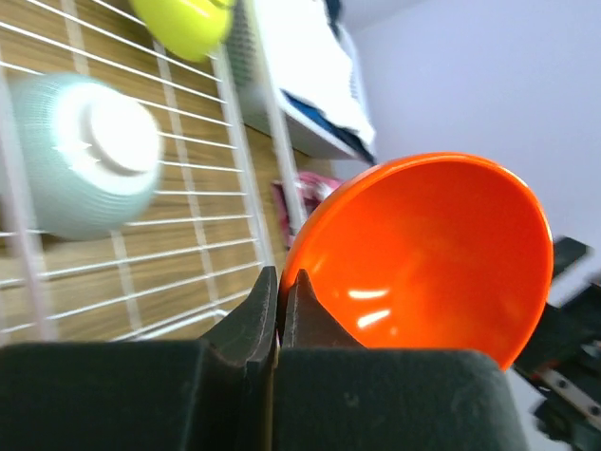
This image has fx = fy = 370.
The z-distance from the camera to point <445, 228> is 16 cm.
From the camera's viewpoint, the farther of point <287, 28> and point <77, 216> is point <287, 28>.
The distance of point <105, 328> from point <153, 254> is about 8 cm.
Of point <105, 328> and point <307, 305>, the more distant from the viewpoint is point <105, 328>.
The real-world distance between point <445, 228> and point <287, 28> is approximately 38 cm.
